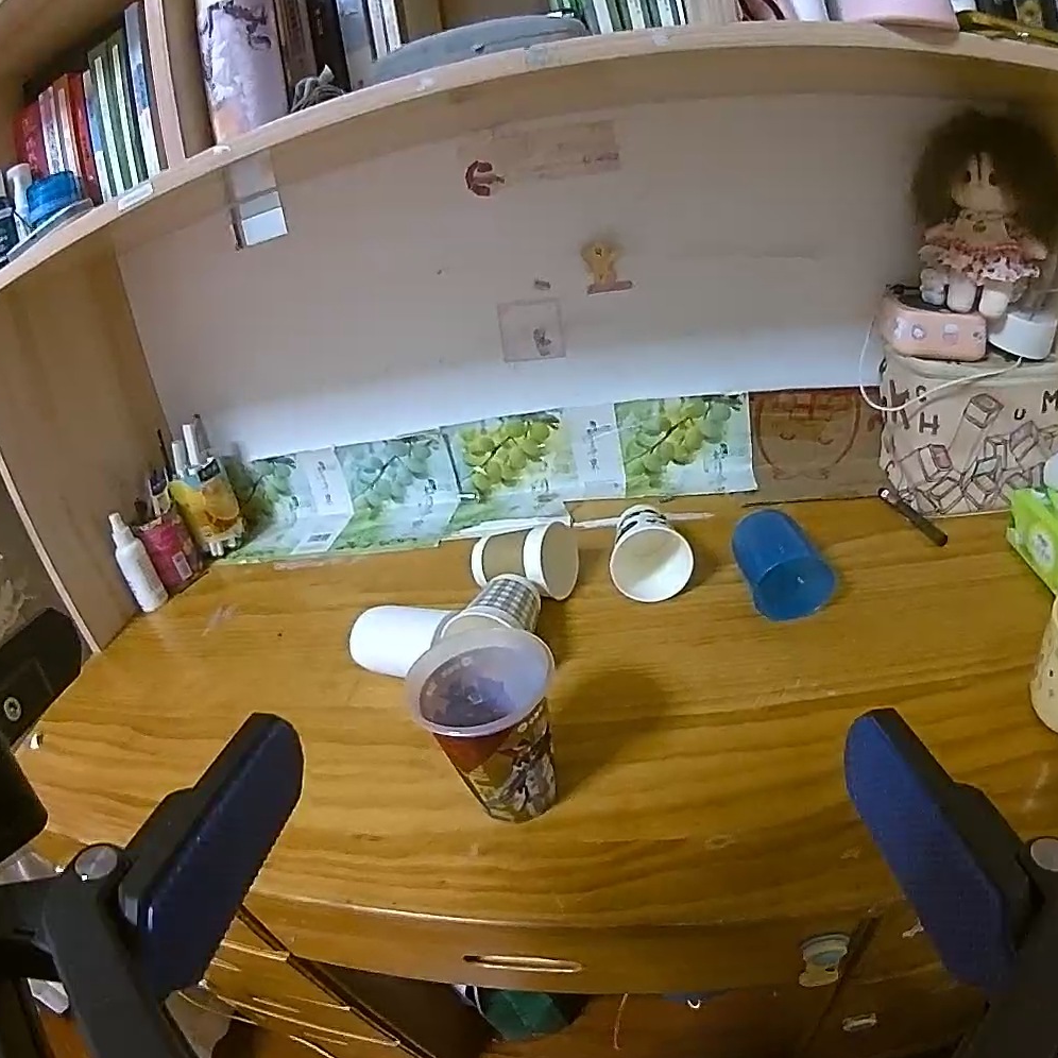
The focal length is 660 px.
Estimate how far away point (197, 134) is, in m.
0.367
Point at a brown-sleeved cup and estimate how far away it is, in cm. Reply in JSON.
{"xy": [527, 561], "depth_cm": 57.8}
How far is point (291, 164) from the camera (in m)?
0.485
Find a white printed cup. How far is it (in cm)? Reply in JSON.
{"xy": [649, 553], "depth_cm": 57.8}
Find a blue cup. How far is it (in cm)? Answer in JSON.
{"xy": [782, 566], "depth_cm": 50.9}
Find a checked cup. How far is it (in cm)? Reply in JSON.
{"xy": [500, 607], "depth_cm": 51.1}
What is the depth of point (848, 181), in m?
0.583
